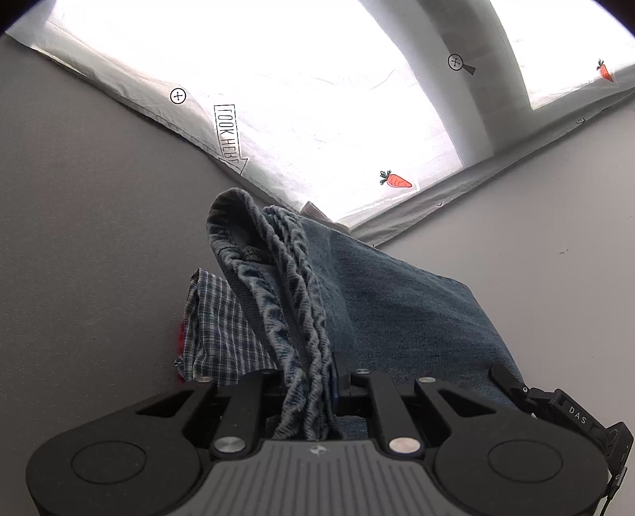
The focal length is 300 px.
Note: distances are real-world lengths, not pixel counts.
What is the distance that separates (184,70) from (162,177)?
0.616 ft

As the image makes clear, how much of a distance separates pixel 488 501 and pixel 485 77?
0.55 metres

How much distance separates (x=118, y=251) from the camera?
268mm

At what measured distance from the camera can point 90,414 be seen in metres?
0.18

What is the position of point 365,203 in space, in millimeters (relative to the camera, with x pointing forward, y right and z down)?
(589, 101, -175)

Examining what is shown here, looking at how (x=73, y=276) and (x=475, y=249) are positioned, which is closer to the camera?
(x=73, y=276)

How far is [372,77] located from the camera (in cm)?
36.3

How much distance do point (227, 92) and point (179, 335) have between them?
38.1 cm

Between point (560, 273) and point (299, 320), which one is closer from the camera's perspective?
point (299, 320)

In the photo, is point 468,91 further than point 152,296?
Yes

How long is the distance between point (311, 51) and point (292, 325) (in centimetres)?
41.5

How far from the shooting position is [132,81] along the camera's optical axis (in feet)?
1.05

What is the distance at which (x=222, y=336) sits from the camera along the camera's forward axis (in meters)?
0.27

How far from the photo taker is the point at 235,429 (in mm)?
66

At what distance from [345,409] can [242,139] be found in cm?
50.3

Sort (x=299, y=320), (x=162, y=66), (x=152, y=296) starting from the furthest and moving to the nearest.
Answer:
1. (x=162, y=66)
2. (x=152, y=296)
3. (x=299, y=320)

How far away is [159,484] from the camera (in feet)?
0.14

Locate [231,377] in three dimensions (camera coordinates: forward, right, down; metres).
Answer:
(0.249, -0.075, 0.079)

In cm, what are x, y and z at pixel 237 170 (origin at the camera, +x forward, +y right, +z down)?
(49.4, -14.2, -21.4)

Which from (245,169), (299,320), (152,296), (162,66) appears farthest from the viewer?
(245,169)

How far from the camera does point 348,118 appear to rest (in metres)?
0.43

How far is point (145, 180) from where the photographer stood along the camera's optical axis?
0.33 metres

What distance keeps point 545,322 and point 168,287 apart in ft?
1.60
